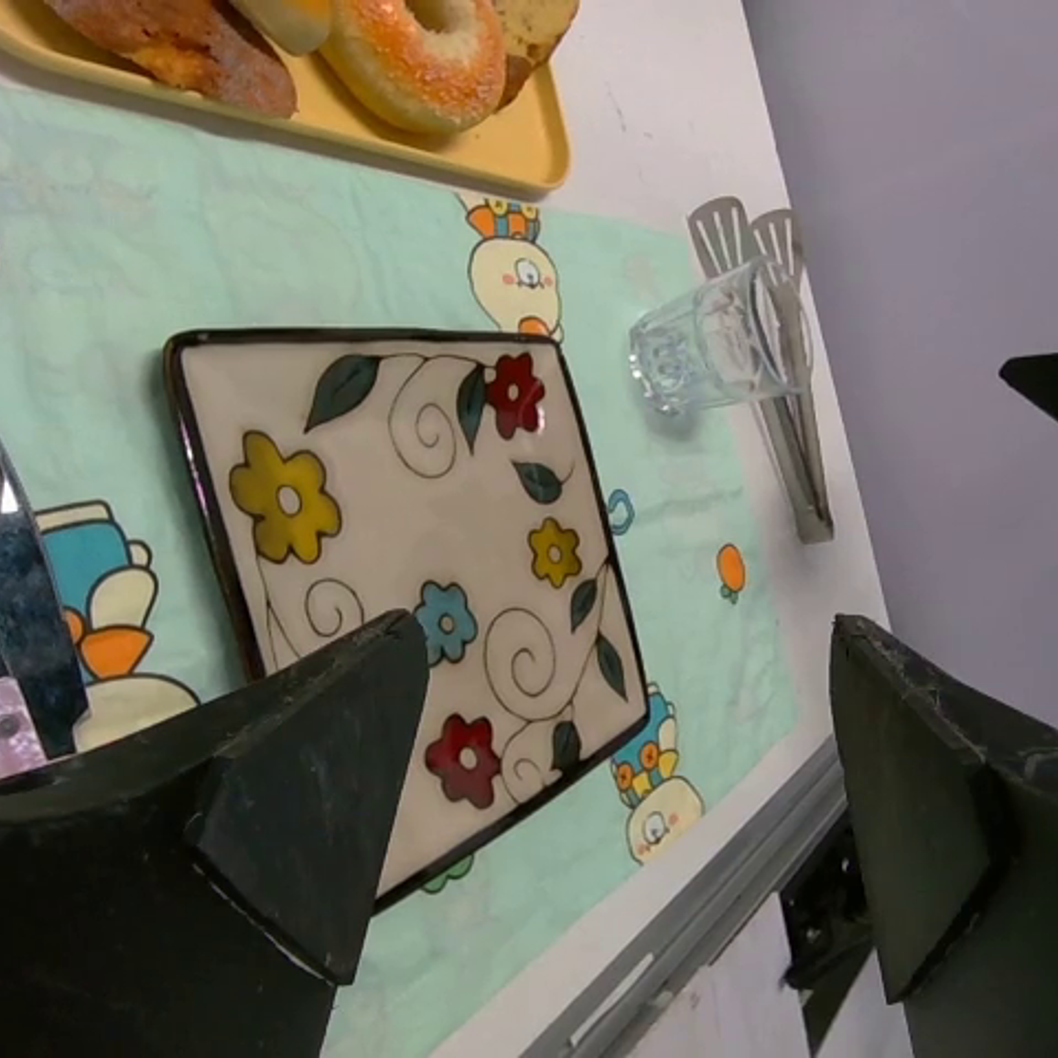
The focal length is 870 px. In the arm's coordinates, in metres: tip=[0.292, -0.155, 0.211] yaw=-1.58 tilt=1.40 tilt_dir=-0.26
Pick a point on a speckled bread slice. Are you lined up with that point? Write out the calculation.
Speckled bread slice: pixel (197, 45)
Spot straight below the gripper: (88, 730)
Gap right in the image ~ -0.033 m, ignoring height (the point only appears right of the landing spot because of the viewpoint)
Gap up in the image ~ 0.227 m
Image right, in the arm's axes = (cos(yaw), sin(yaw)) = (cos(-1.58), sin(-1.58)) = (-0.009, -1.000)
Image up, in the arm's axes = (-sin(yaw), cos(yaw)) = (1.000, -0.009)
Move = gap right * image right + gap up * image up = -0.033 * (-0.009, -1.000) + 0.227 * (1.000, -0.009) = (0.227, 0.031) m
Target = tip + move = (0.292, -0.155) + (0.227, 0.031) = (0.519, -0.124) m
Distance to move = sqrt(0.227**2 + 0.031**2) = 0.229 m
Lined up (within 0.02 m)? 0.229 >= 0.02, so no
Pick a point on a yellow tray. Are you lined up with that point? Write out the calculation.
Yellow tray: pixel (521, 148)
Spot straight below the gripper: (88, 730)
Gap right in the image ~ 0.137 m
Gap up in the image ~ 0.334 m
Image right, in the arm's axes = (cos(yaw), sin(yaw)) = (cos(-1.58), sin(-1.58)) = (-0.009, -1.000)
Image up, in the arm's axes = (-sin(yaw), cos(yaw)) = (1.000, -0.009)
Move = gap right * image right + gap up * image up = 0.137 * (-0.009, -1.000) + 0.334 * (1.000, -0.009) = (0.333, -0.140) m
Target = tip + move = (0.292, -0.155) + (0.333, -0.140) = (0.625, -0.295) m
Distance to move = sqrt(0.333**2 + (-0.140)**2) = 0.361 m
Lined up (within 0.02 m)? 0.361 >= 0.02, so no
